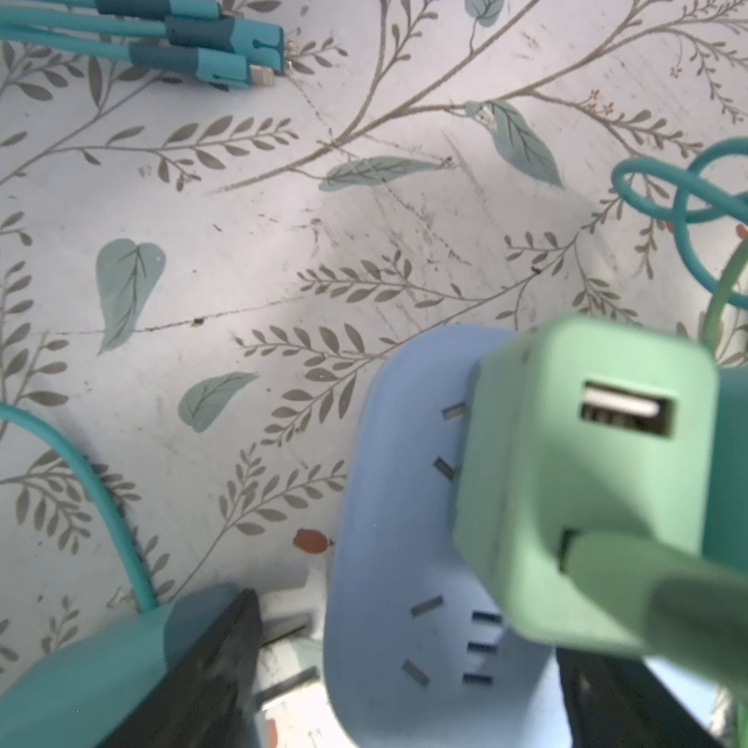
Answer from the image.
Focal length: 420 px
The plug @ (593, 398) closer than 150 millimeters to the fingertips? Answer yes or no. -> yes
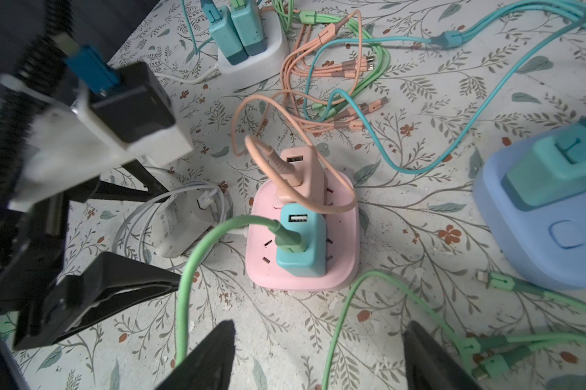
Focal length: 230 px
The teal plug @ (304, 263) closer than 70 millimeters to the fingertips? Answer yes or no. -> yes
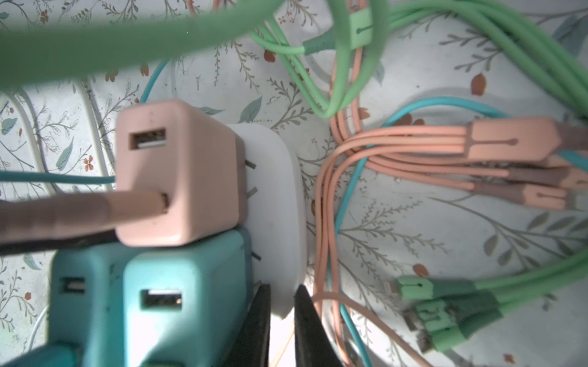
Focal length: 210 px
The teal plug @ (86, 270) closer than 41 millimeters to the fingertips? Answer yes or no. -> no
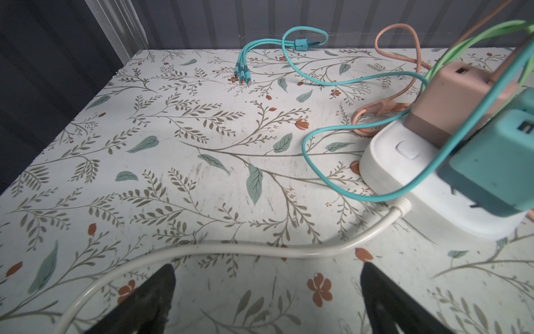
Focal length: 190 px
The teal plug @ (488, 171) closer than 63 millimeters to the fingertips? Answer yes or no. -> no
